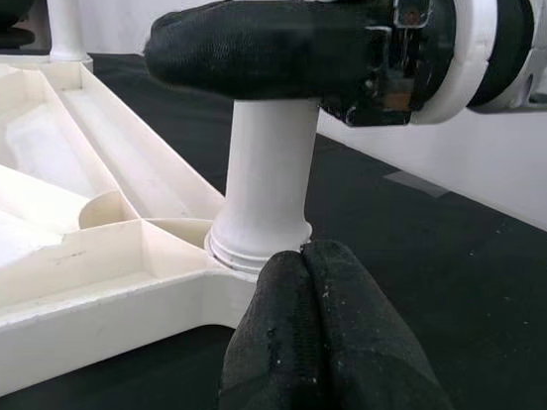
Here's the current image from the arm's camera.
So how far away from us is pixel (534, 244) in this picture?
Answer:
Depth: 34.5 centimetres.
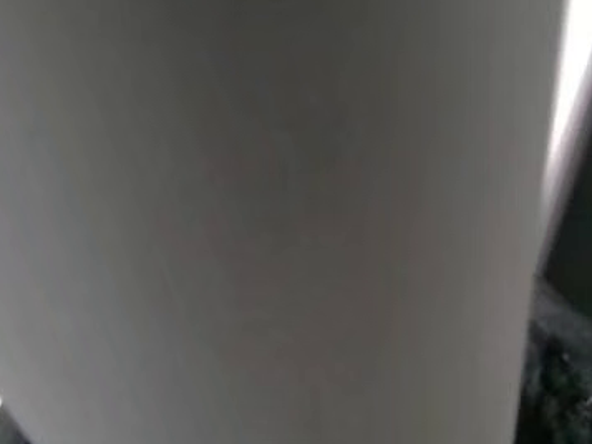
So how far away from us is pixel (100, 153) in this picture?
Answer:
Depth: 4.5 centimetres.
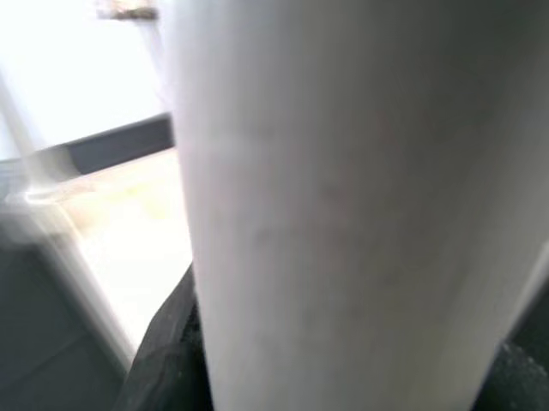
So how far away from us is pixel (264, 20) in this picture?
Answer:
Depth: 4.2 centimetres.
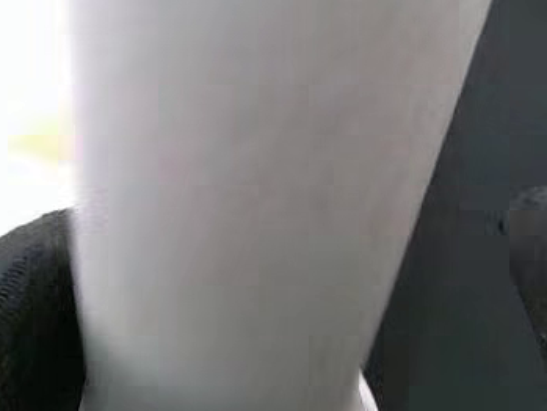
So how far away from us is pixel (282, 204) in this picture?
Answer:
Depth: 5.7 centimetres.
